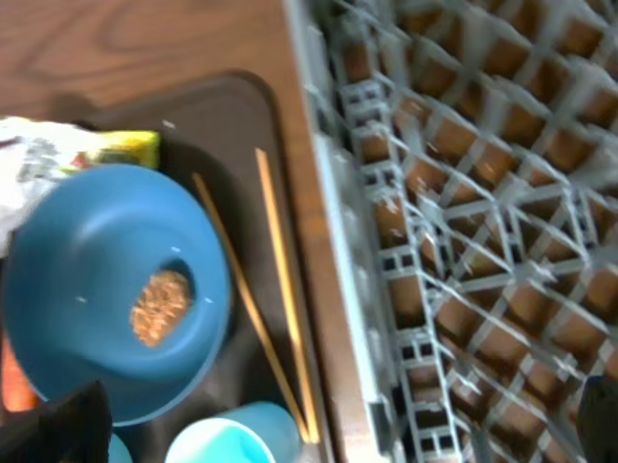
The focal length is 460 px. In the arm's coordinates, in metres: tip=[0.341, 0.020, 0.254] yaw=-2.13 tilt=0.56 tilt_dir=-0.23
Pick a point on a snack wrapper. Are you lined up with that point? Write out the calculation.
Snack wrapper: at (7, 177)
Where the gripper would land: (417, 331)
Offset right in the picture ~ -0.363 m
Offset up in the picture ~ 0.130 m
Picture right, in the arm's axes = (cos(yaw), sin(yaw)) = (cos(-2.13), sin(-2.13)) = (-0.531, -0.848)
Picture up, in the arm's axes = (-sin(yaw), cos(yaw)) = (0.848, -0.531)
Move = offset right * picture right + offset up * picture up = -0.363 * (-0.531, -0.848) + 0.130 * (0.848, -0.531) = (0.303, 0.239) m
Target = tip + move = (0.341, 0.020) + (0.303, 0.239) = (0.644, 0.259) m
Length of the move = sqrt(0.303**2 + 0.239**2) = 0.386 m
Lined up (within 0.02 m)? 0.386 >= 0.02, so no
